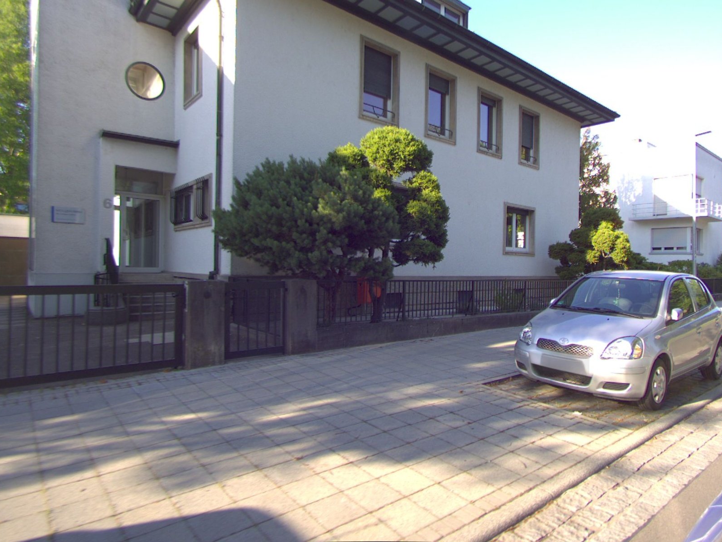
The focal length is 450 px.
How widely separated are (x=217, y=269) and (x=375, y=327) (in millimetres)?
3940

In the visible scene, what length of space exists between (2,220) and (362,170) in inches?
759

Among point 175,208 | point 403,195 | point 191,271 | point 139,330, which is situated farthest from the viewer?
point 175,208

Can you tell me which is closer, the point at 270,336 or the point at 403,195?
the point at 270,336

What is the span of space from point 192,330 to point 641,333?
5.41 metres

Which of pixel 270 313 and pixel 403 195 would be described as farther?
pixel 403 195

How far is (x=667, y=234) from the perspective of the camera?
29.3m

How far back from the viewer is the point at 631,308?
19.7 feet

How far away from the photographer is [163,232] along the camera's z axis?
13.4 m

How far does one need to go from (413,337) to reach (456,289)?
5.61m

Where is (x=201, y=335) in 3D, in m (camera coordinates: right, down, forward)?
(-2.10, 0.82, 6.03)

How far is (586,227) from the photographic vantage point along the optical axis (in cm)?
1542

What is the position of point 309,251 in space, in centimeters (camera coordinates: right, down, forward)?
(-81, -30, 707)

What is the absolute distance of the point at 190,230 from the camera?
11457 mm

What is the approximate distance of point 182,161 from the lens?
12.0 m

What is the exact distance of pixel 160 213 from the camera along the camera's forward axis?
13.3 meters

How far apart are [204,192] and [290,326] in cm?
522

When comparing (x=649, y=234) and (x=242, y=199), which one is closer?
(x=242, y=199)

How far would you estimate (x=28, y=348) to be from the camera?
737 cm

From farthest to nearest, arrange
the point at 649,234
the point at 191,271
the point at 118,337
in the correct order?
the point at 649,234 → the point at 191,271 → the point at 118,337

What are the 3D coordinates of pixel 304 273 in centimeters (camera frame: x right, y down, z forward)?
(-94, 3, 756)

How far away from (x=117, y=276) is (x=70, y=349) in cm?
320

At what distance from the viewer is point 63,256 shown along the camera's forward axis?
1120 cm
